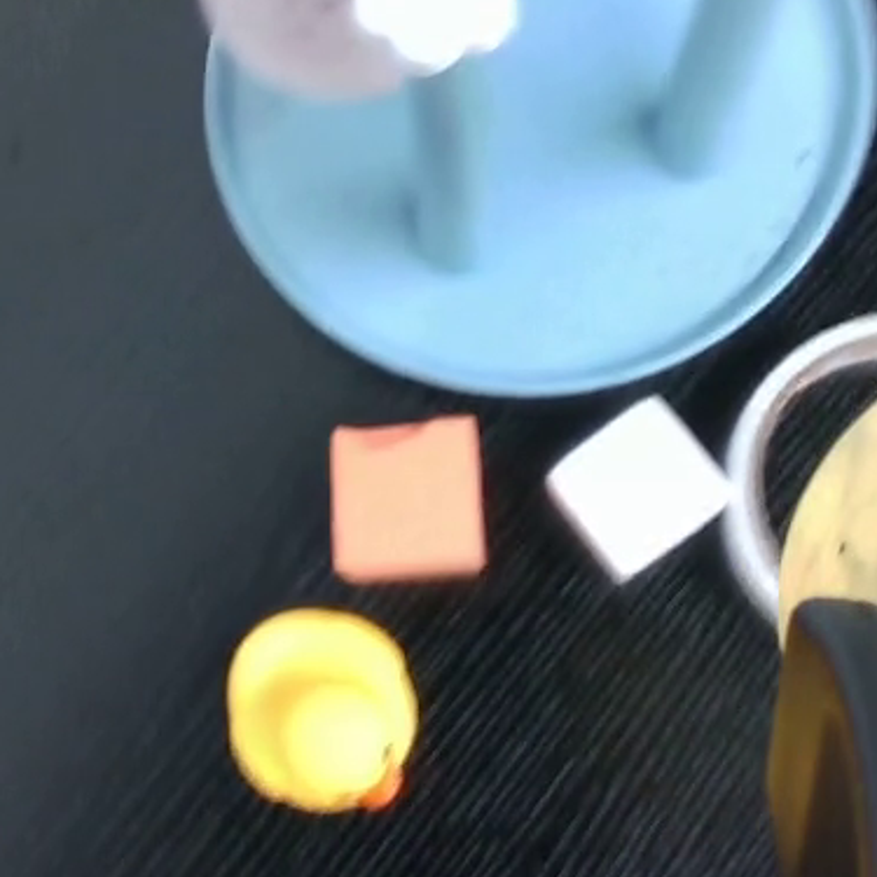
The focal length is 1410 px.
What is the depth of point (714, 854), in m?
0.349
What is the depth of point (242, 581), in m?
0.383
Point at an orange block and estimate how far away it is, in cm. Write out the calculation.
Location: (405, 480)
Opposite edges: (401, 427), (411, 579)
Apparent size = √((411 − 401)² + (579 − 427)²) = 152 px
Real size ≈ 3.7 cm
Distance = focal length × real size ÷ apparent size = 1410 × 3.7 ÷ 152 = 34.3 cm
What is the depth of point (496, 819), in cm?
35.7
